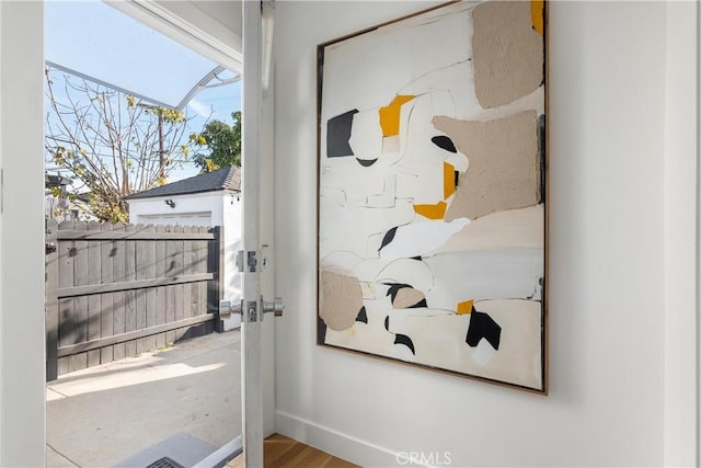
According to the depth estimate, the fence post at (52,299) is 4.38 metres from the camera.
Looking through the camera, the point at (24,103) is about 3.89 metres away.
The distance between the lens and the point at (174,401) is 6.07 metres.
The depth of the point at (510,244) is 5.06 metres.
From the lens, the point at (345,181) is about 6.25 metres away.
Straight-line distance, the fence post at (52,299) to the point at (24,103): 1.97 metres.
